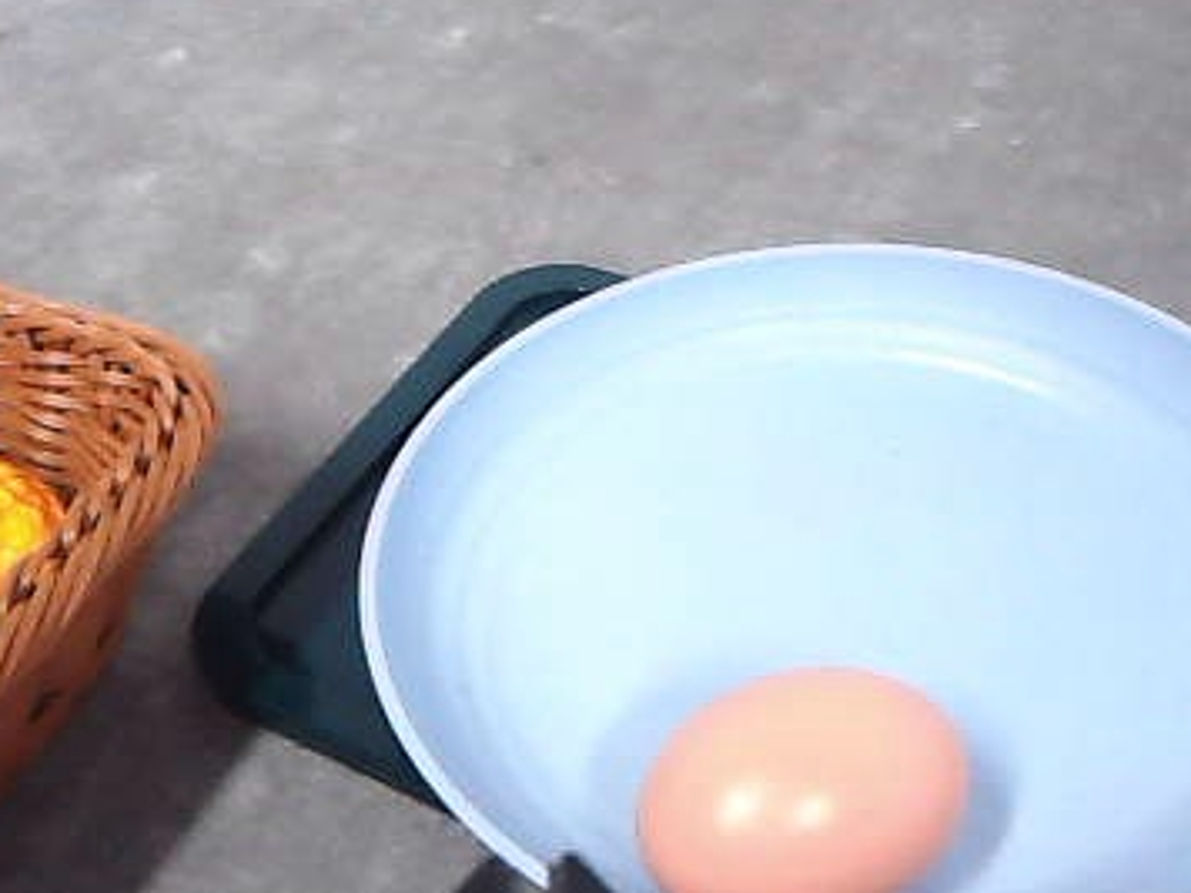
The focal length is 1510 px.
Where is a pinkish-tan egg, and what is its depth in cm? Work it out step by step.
Location: (807, 794)
Endpoints: (640, 802), (965, 802)
Size in pixels = 965 − 640 = 325 px
Physical size ≈ 5.4 cm
Depth = focal length × physical size / size in pixels = 1510 × 5.4 / 325 = 25.1 cm
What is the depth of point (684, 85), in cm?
48.8
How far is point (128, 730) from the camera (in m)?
0.327
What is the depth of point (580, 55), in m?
0.510
